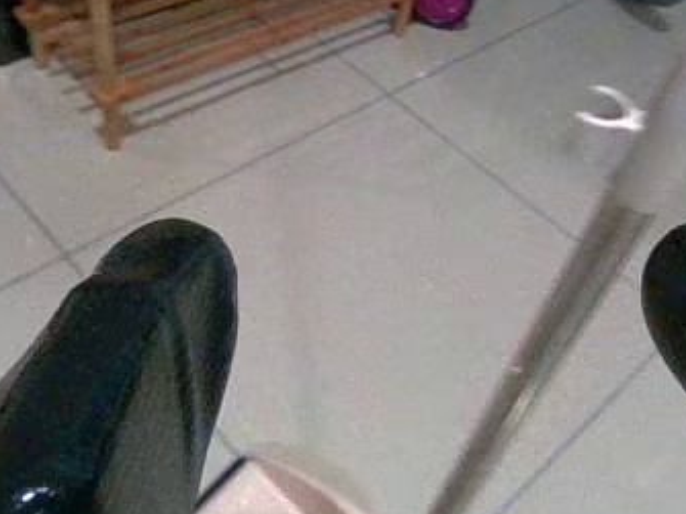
The point at (259, 99) sits 1186 millimeters from the camera.
The point at (7, 132) and the point at (19, 377) sit about 1121 millimeters from each other.
Of the point at (7, 132) and the point at (19, 377), the one with the larger depth is the point at (7, 132).
